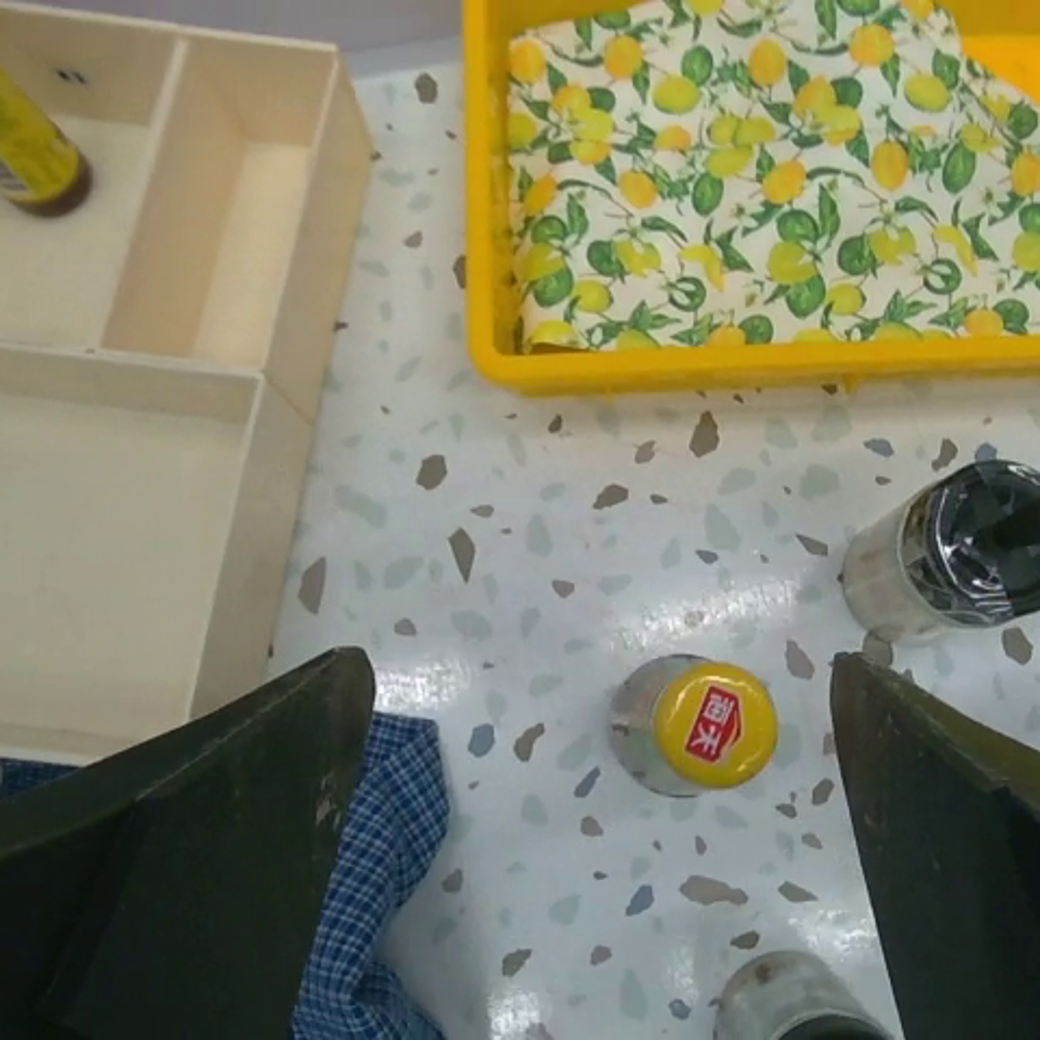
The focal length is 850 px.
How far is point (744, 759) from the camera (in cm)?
21.9
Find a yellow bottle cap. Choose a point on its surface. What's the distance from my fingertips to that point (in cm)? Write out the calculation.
Where the fingertips would meet: at (599, 666), depth ≈ 14.8 cm
Yellow bottle cap: at (716, 716), depth ≈ 22.1 cm
Forward = object depth - fingertip depth = 22.1 - 14.8 = 7.3 cm
Right of the fingertips ≈ 2.6 cm
Down from the fingertips ≈ 2.5 cm
Total distance = √(forward² + right² + down²) = √(7.3² + 2.6² + 2.5²) = 8.1 cm
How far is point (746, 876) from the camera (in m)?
0.391
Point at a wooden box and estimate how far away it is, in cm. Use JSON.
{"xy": [135, 345], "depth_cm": 38.2}
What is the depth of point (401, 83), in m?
0.479
